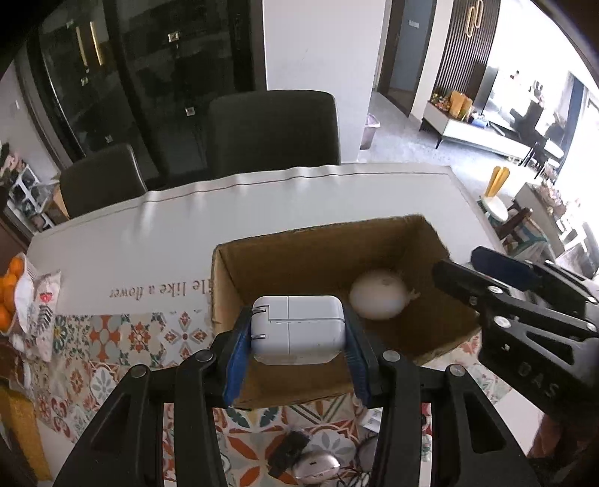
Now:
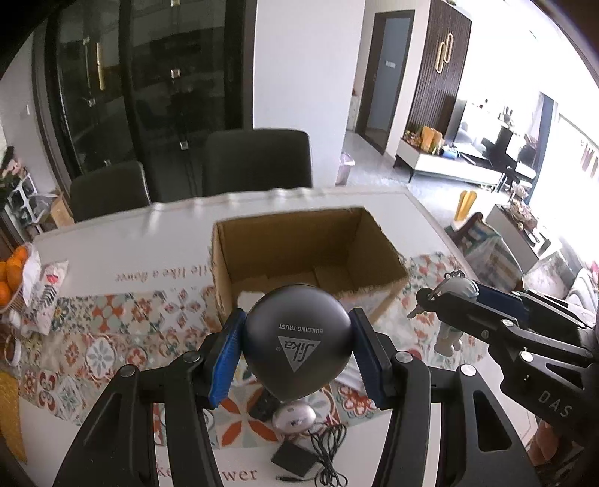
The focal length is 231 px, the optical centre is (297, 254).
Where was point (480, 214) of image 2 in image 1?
[527, 211]
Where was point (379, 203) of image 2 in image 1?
[422, 187]
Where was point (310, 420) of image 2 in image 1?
[333, 471]
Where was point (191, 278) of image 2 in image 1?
[193, 297]
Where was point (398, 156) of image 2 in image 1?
[424, 120]
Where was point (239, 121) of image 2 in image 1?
[251, 83]
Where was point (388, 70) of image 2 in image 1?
[412, 30]
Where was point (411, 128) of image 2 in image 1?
[439, 92]
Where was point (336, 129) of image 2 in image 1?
[362, 93]
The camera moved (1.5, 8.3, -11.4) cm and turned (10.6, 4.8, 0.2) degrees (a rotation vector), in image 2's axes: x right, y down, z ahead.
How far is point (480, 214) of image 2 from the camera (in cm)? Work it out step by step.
Match in image 1: (527, 211)
Lens distortion: too large to triangulate
Depth ≈ 55.8 cm
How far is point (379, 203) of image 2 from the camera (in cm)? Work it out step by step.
Match in image 1: (422, 187)
Lens distortion: too large to triangulate
Depth ≈ 64.2 cm
